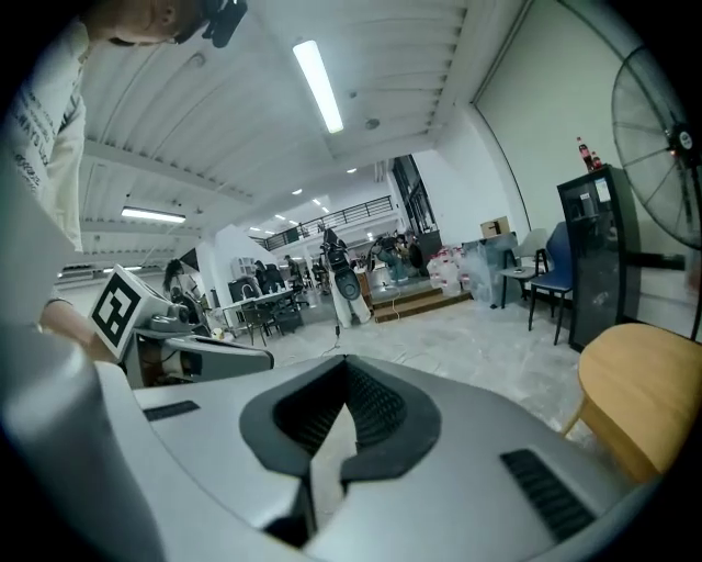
> In this picture, how far from the camera is the spot at pixel column 318, row 127? (Unit: meters) Answer in JSON.
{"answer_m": 1.82}
> Based on this photo, what's the distance between the spot at pixel column 318, row 127 and the spot at pixel column 461, row 146? (Unit: meters) Answer in JSON.
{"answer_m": 2.08}
> The spot at pixel column 280, row 289: more than 2 m from the lens or not? Answer in JSON.
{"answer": true}
